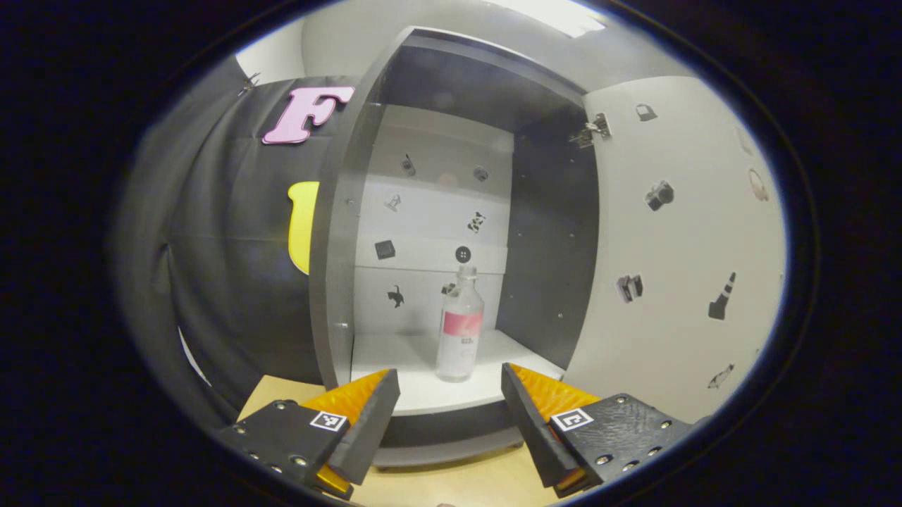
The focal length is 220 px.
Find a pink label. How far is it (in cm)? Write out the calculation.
Position in the image: (461, 324)
Endpoints: (444, 324), (481, 325)
Span in pixels = sqrt((481 - 444)**2 + (325 - 324)**2) = 37 px
Actual span ~ 5.3 cm
Distance from the camera = focal length * actual span / span in pixels = 220 * 5.3 / 37 = 31.5 cm
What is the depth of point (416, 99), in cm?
39.7
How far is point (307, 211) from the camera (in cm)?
55.2
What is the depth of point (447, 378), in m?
0.314
